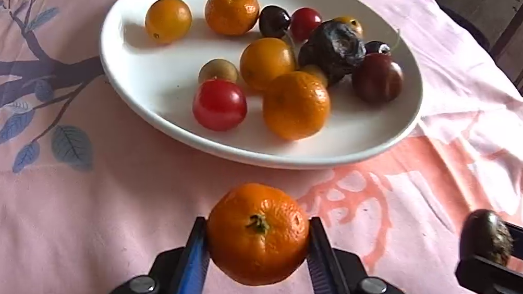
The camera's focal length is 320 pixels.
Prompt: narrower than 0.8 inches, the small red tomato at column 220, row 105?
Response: No

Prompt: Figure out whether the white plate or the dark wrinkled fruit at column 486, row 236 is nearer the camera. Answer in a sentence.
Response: Of the dark wrinkled fruit at column 486, row 236 and the white plate, the shallower in depth is the dark wrinkled fruit.

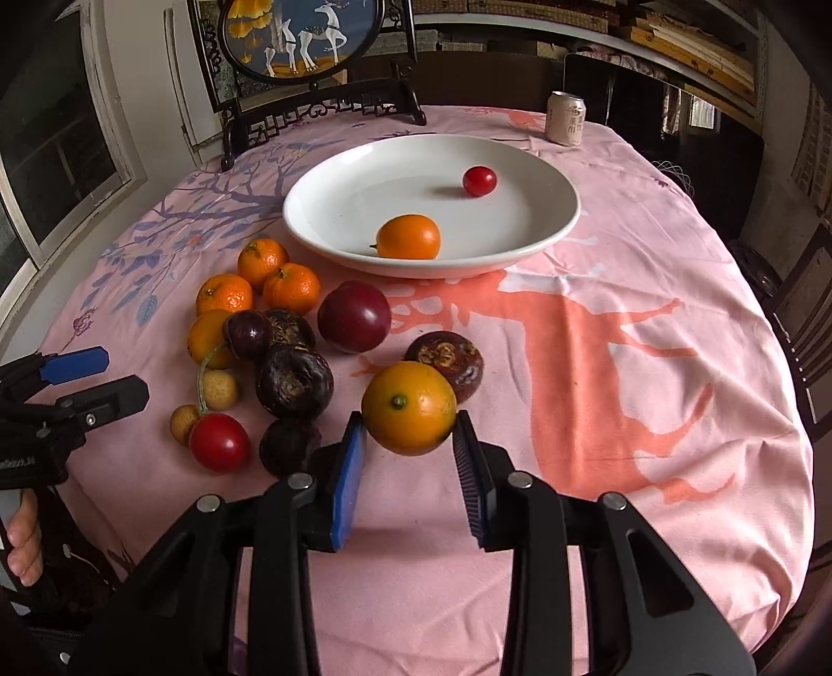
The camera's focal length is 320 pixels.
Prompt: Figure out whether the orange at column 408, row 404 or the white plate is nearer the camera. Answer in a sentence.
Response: Of the white plate and the orange at column 408, row 404, the shallower in depth is the orange.

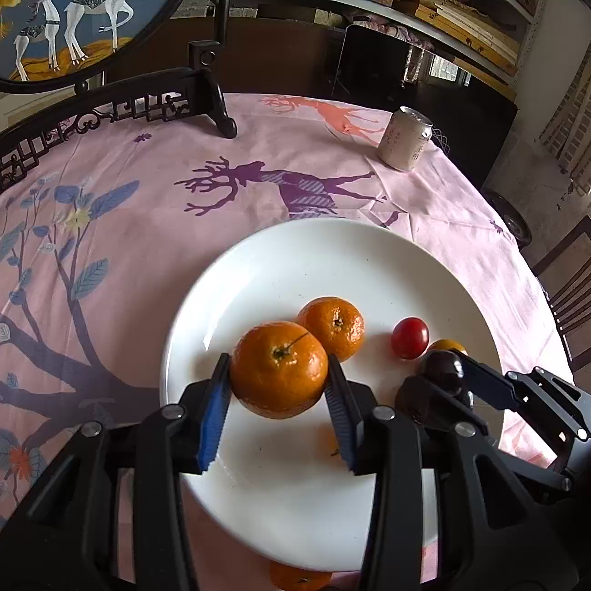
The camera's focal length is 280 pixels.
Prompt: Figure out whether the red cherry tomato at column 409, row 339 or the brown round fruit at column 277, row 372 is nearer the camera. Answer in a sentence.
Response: Of the brown round fruit at column 277, row 372 and the red cherry tomato at column 409, row 339, the shallower in depth is the brown round fruit.

